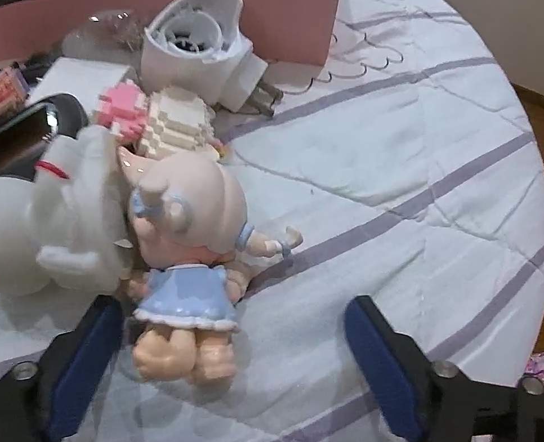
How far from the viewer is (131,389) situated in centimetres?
10.1

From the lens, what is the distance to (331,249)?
0.13 meters

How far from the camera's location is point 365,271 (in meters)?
0.13

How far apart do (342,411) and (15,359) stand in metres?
0.12

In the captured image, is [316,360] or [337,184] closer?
[316,360]

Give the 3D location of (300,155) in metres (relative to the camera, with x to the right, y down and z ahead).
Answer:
(0.013, -0.029, 0.151)

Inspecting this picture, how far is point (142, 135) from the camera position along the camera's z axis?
0.12 metres

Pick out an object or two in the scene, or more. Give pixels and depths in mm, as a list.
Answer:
- striped bed sheet (408, 174): 152 mm
- blue-dressed doll figurine (191, 253): 104 mm

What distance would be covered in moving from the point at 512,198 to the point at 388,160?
0.253 feet

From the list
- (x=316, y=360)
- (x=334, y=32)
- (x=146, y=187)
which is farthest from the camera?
(x=334, y=32)

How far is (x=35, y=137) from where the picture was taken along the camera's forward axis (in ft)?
0.39

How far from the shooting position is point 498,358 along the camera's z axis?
0.378 feet

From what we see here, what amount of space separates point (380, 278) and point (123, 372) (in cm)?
10.0

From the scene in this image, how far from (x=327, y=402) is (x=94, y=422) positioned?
3.14 inches

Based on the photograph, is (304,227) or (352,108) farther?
(352,108)

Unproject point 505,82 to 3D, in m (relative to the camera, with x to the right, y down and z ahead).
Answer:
(0.184, -0.103, 0.208)

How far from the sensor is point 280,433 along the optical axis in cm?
10.0

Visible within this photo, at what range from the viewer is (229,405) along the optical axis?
10.2 cm
